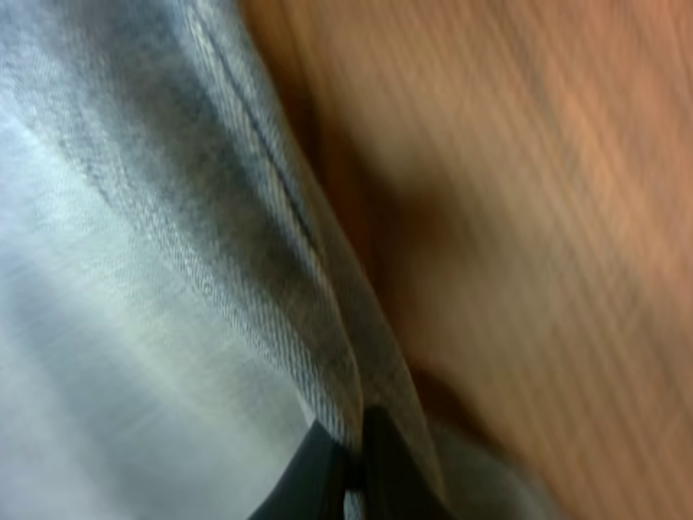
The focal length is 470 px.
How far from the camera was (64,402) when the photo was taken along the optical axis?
200 mm

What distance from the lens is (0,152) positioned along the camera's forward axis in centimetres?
18.5

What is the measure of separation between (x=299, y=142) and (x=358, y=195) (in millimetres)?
29

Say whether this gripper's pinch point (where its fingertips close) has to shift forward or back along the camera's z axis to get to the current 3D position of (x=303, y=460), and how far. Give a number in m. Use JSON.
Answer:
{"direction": "back", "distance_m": 0.026}

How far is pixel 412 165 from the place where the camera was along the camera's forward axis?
0.171m

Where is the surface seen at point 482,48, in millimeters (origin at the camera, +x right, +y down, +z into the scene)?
(48, -75, 164)

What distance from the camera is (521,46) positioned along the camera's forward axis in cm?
16.2

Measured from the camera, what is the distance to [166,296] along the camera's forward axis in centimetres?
18.2

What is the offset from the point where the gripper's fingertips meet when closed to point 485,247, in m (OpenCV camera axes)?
(0.050, -0.039, 0.077)

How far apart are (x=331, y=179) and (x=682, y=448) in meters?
0.166

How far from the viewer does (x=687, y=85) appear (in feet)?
0.517

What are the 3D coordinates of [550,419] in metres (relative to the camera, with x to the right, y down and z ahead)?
(0.078, 0.061, 0.177)

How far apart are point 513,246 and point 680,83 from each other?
7.9cm

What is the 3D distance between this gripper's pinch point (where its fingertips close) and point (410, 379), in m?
0.088

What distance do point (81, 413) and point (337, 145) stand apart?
0.510 ft

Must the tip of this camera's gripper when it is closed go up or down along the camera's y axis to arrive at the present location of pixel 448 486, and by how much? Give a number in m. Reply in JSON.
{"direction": "down", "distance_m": 0.054}

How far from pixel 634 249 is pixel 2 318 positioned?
25.3cm

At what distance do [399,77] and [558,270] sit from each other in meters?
0.091

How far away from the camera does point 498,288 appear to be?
0.567 ft

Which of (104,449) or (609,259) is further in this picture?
(104,449)

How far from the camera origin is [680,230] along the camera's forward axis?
0.164 meters

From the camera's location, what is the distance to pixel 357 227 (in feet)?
0.575

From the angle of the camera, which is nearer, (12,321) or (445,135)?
(445,135)

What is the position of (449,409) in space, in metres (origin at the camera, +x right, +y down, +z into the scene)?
(0.040, 0.058, 0.180)
